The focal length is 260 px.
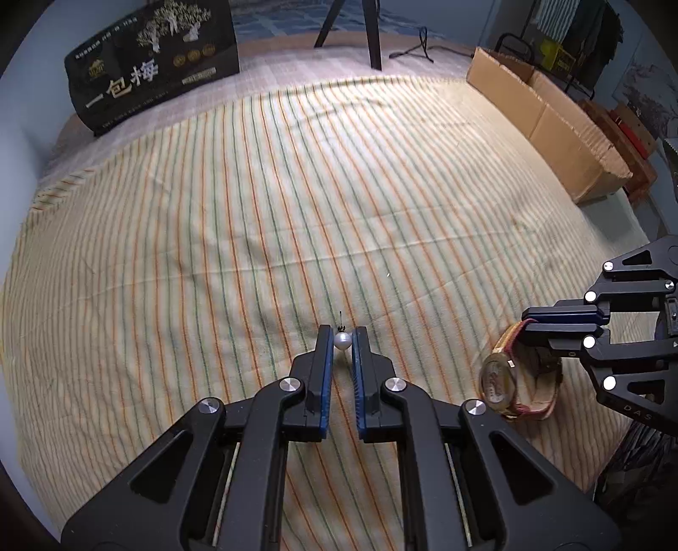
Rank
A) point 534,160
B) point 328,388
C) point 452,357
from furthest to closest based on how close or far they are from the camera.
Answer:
point 534,160
point 452,357
point 328,388

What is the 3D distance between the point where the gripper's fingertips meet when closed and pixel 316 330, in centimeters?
1.2

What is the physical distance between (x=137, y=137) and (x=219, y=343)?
0.250m

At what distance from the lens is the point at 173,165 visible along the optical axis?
172 mm

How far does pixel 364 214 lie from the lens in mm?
162

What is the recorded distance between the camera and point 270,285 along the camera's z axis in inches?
5.43

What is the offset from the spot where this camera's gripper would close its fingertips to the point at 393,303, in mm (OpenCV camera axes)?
(29, -16, 9)

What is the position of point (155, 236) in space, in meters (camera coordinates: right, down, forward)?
(-0.124, -0.021, 0.143)

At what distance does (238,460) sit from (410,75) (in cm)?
40.3

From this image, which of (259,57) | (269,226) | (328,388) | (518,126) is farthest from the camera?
(259,57)

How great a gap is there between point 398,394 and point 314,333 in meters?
0.065

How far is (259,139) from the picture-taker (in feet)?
0.613

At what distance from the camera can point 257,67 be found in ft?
0.869

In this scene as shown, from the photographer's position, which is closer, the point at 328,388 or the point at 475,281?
the point at 328,388

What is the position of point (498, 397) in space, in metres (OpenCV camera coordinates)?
(0.087, 0.071, 0.110)

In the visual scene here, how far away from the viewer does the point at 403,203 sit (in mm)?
167

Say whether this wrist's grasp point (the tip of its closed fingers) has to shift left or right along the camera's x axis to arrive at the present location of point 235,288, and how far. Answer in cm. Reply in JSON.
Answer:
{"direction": "left", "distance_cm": 5.7}

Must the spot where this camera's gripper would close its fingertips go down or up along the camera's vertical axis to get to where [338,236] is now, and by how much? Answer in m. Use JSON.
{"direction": "up", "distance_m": 0.053}

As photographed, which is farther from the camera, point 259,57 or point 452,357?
point 259,57

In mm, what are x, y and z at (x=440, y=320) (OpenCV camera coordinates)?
(56, 29, 136)

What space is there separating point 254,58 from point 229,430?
43.6 centimetres

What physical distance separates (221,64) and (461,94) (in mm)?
316

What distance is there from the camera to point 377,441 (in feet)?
0.220

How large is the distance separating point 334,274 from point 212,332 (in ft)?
0.241

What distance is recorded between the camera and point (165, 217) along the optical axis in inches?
5.90

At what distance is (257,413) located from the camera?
0.064m
